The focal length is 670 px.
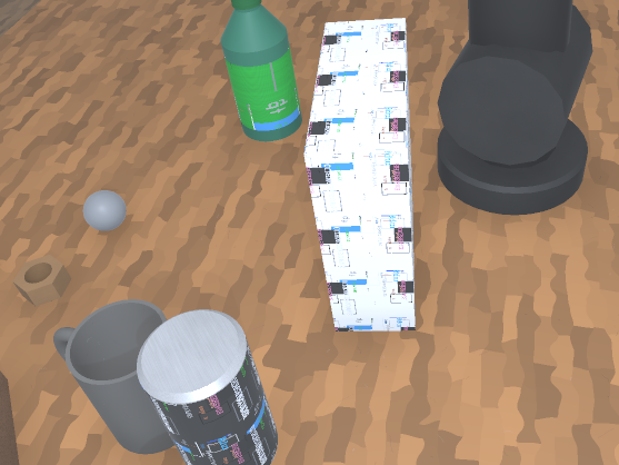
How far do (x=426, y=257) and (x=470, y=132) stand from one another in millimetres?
117

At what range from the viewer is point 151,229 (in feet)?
2.179

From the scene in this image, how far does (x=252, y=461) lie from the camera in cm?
45.0

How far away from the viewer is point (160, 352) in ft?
1.330

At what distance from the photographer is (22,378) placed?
55.9cm

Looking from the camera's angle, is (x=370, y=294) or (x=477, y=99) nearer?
(x=370, y=294)

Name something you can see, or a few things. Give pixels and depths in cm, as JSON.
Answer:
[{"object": "box", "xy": [363, 174], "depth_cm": 42.3}, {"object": "ball", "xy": [105, 210], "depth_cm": 64.4}, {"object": "bottle", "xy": [260, 68], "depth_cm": 67.4}]

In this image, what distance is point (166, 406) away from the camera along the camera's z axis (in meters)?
0.390

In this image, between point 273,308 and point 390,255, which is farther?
point 273,308

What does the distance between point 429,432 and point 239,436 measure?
0.139 meters

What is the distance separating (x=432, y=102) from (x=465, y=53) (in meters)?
0.204

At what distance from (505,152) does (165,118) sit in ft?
1.365

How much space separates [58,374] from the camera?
55.8cm

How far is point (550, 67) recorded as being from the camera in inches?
20.17

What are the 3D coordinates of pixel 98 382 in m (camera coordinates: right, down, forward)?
(-0.133, 0.094, 0.433)

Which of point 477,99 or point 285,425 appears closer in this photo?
point 285,425

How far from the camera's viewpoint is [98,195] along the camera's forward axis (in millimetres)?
649

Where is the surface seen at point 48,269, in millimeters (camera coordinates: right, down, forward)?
(-239, 34, 629)
